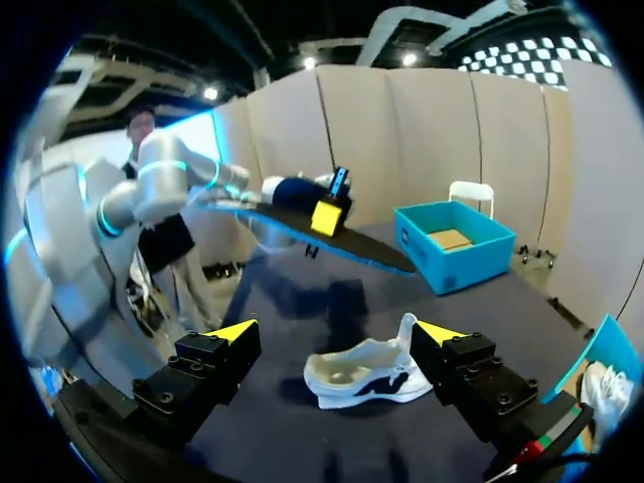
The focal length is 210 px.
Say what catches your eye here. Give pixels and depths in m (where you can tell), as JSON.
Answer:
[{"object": "shoe", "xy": [367, 377], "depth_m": 0.281}, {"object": "insole", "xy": [302, 226]}]

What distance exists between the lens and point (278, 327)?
533 millimetres

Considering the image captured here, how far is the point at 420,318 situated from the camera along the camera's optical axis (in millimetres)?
486

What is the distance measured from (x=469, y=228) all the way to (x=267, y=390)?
0.863 metres

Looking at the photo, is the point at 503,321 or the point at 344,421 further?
the point at 503,321

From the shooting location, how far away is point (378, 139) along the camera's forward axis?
161.4cm

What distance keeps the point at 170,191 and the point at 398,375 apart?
561 millimetres

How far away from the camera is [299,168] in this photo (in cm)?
170.1

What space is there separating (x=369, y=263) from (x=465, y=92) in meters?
2.132

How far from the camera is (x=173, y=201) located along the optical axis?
13.47 inches

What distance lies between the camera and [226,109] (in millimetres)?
1492

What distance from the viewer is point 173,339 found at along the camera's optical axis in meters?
1.425

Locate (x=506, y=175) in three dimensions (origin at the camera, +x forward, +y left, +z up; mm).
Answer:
(1468, -1642, 695)

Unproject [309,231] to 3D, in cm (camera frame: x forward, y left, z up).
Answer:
(18.7, 2.4, 1.4)

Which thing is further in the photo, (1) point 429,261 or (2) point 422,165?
(2) point 422,165

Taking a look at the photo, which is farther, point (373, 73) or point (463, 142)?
point (463, 142)

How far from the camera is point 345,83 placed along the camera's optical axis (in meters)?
1.328

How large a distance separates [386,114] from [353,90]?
0.364 m
